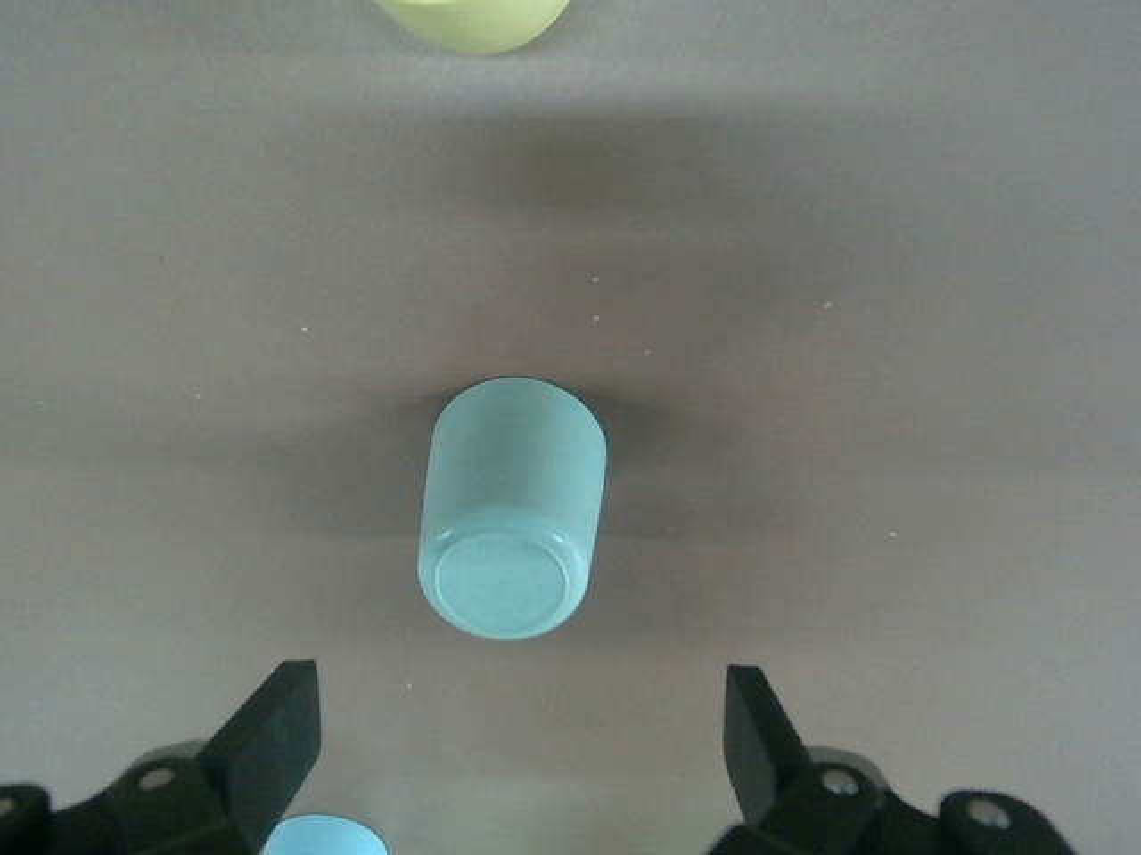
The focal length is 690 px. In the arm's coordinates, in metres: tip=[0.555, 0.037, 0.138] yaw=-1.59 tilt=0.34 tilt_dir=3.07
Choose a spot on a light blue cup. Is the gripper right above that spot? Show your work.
Light blue cup: pixel (517, 462)
Spot straight below the gripper: (541, 537)
Gap right in the image ~ -0.009 m
Gap up in the image ~ 0.011 m
Image right, in the arm's axes = (cos(yaw), sin(yaw)) = (cos(-1.59), sin(-1.59)) = (-0.019, -1.000)
Image up, in the arm's axes = (-sin(yaw), cos(yaw)) = (1.000, -0.019)
Move = gap right * image right + gap up * image up = -0.009 * (-0.019, -1.000) + 0.011 * (1.000, -0.019) = (0.011, 0.009) m
Target = tip + move = (0.555, 0.037) + (0.011, 0.009) = (0.566, 0.046) m
Distance to move = sqrt(0.011**2 + 0.009**2) = 0.014 m
Lined up (within 0.02 m)? 0.014 < 0.02, so yes
